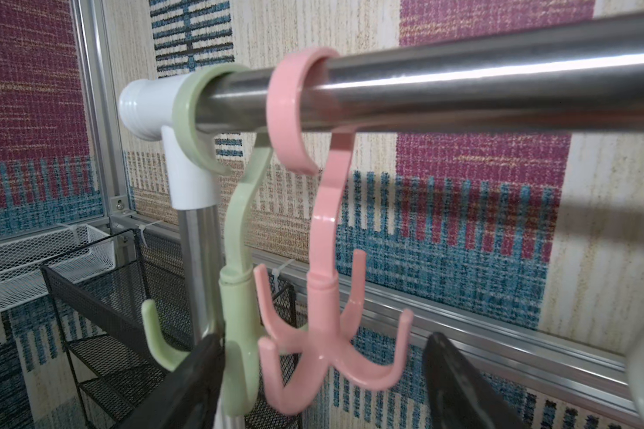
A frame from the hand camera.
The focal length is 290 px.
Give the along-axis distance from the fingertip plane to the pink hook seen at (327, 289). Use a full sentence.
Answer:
The fingertips would draw level with the pink hook seen at (327, 289) after a forward move of 16 millimeters.
